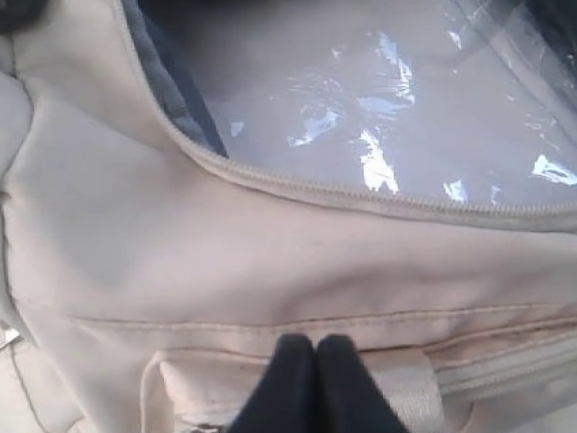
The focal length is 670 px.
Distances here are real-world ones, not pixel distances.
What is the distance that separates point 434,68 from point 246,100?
10.9 centimetres

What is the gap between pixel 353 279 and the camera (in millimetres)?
182

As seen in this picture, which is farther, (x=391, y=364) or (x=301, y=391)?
(x=391, y=364)

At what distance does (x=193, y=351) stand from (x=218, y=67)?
0.226 m

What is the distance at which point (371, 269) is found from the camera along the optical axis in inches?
7.16

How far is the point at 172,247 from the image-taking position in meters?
0.176

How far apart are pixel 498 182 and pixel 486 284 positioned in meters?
0.170

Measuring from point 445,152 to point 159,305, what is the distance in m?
0.223

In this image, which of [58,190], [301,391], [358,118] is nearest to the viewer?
[301,391]

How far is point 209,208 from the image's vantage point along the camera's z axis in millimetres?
185

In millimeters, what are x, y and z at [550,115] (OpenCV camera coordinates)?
(145, -56, 368)

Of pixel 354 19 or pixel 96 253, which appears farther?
pixel 354 19

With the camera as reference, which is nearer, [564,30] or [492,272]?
[492,272]

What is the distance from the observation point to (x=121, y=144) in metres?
0.184

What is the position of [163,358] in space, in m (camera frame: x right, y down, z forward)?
(-0.033, 0.037, 0.178)

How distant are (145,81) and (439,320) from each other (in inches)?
4.28

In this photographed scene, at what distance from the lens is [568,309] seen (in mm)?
208

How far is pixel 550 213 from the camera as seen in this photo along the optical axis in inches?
7.62

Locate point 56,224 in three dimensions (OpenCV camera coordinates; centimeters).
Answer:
(-5.7, 0.2, 16.9)

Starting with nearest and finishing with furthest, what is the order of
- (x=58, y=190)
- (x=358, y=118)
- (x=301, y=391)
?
1. (x=301, y=391)
2. (x=58, y=190)
3. (x=358, y=118)

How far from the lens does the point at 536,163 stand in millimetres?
356

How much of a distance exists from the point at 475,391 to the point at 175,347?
0.291 feet

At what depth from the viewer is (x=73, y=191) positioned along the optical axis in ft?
0.566
